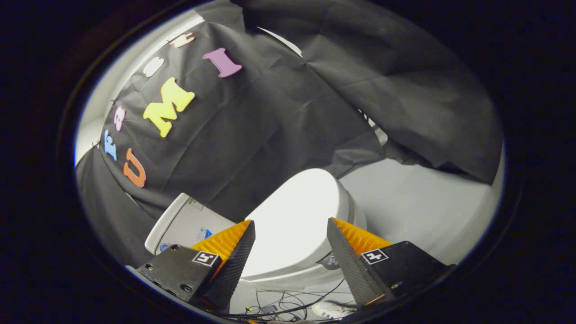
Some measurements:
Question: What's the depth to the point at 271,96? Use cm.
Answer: Close to 84.1 cm.

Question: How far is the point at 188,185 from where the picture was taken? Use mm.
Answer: The camera is 887 mm from the point at 188,185.

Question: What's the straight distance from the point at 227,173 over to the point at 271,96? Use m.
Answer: approx 0.673 m

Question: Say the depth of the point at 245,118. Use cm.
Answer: The camera is 86.1 cm from the point at 245,118.

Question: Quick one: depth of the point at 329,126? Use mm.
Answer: 952 mm or so.

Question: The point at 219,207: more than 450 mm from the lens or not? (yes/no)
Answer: Yes.

